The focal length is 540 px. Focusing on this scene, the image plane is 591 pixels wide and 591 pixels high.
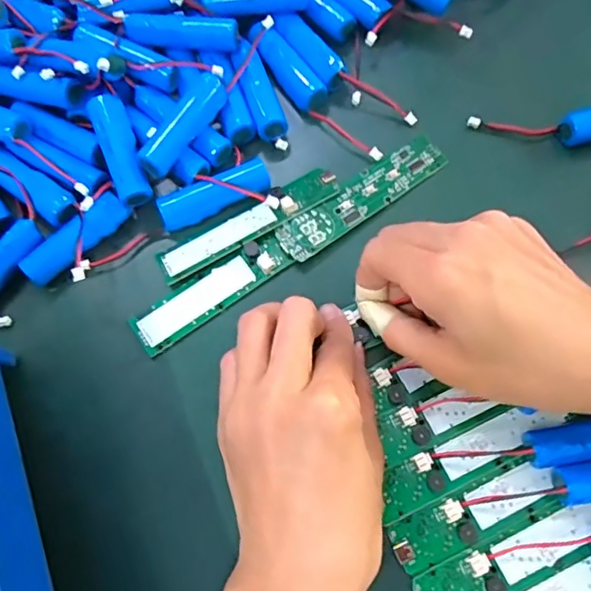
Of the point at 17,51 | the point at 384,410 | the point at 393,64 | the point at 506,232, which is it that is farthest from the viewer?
the point at 393,64

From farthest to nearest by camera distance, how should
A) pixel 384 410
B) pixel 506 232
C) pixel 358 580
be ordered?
pixel 384 410 > pixel 506 232 > pixel 358 580

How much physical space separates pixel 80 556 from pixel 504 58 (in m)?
0.386

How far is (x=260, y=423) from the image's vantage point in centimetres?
23.0

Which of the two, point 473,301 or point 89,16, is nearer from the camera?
point 473,301

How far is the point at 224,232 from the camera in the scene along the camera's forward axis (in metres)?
0.320

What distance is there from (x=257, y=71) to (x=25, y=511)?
0.893ft

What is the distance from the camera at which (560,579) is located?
0.258 m

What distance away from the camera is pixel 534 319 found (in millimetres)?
222

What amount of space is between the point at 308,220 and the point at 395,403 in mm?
115

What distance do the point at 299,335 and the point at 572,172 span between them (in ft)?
0.702

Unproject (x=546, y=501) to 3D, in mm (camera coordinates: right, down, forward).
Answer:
(124, 102, 268)

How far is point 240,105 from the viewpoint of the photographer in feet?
1.091

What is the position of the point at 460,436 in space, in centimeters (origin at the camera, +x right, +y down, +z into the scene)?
(8.5, 7.3, 28.0)

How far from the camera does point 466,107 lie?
1.109 feet

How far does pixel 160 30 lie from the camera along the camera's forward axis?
32.9cm

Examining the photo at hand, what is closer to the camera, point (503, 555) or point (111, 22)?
point (503, 555)

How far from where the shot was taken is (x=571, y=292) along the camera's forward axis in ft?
0.766

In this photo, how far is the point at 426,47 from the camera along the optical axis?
35.4 centimetres

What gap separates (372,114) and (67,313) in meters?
0.223

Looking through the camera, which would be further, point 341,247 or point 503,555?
point 341,247

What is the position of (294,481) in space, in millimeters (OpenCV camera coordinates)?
(0, 76, 222)

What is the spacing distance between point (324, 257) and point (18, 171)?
0.188 metres
